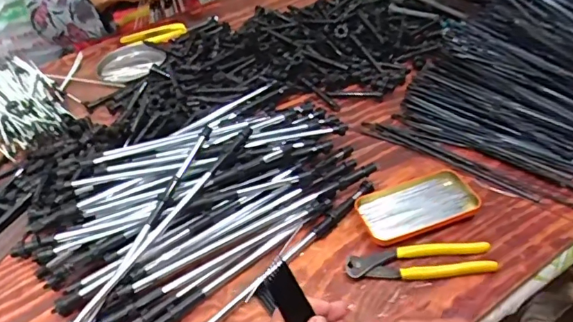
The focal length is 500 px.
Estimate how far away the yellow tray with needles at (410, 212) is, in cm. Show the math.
Opposite edges: (364, 225), (472, 188)
Actual span across the view: about 14.6 cm
Span in the image = sqrt((472 - 364)^2 + (225 - 188)^2) = 114 px
Depth = focal length * actual span / span in the image = 500 * 14.6 / 114 = 64.0 cm
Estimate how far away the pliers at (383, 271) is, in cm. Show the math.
Opposite edges: (345, 271), (496, 261)
Actual span across the view: about 17.4 cm
Span in the image = sqrt((496 - 345)^2 + (271 - 261)^2) = 151 px
Depth = focal length * actual span / span in the image = 500 * 17.4 / 151 = 57.6 cm
